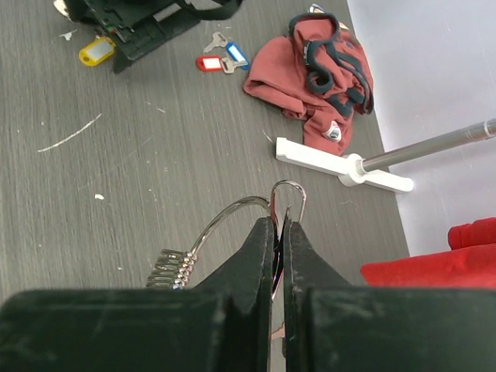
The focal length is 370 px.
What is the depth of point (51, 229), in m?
0.36
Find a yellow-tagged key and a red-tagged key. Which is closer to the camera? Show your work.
Yellow-tagged key: pixel (100, 49), depth ≈ 43.1 cm
Red-tagged key: pixel (209, 63), depth ≈ 53.6 cm
Compare the depths: 43.1 < 53.6
Answer: yellow-tagged key
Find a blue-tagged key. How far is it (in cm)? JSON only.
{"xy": [234, 51], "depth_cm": 57.5}
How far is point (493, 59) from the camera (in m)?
0.67
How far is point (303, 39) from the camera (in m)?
0.61
